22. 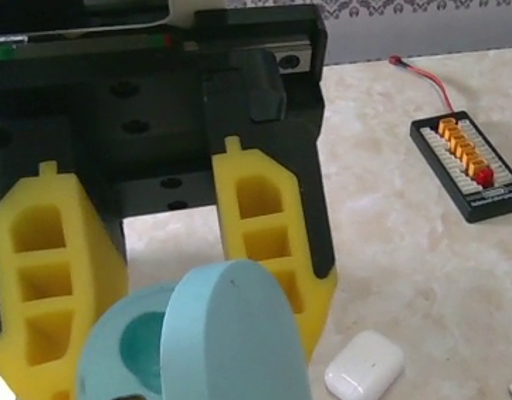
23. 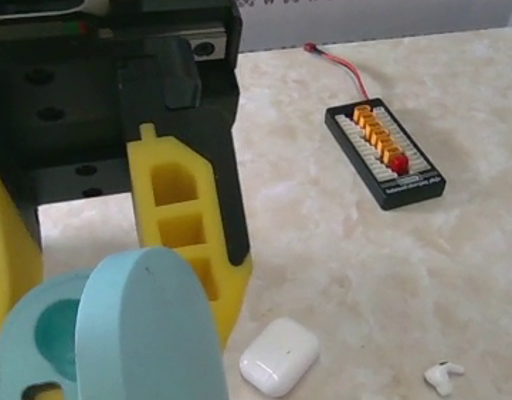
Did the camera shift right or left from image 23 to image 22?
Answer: Left
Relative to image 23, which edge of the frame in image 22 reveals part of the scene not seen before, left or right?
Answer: Left
